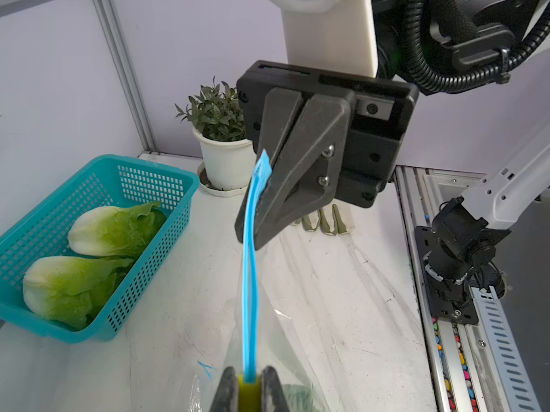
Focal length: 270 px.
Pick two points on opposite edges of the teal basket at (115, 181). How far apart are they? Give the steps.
Physical size ≈ 36.2 cm
Opposite edges: (22, 327), (130, 158)
Size in the image = √((130 − 22)² + (327 − 158)²) = 201 px
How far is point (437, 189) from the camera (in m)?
0.674
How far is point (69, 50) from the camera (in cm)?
55.2
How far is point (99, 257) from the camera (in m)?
0.524
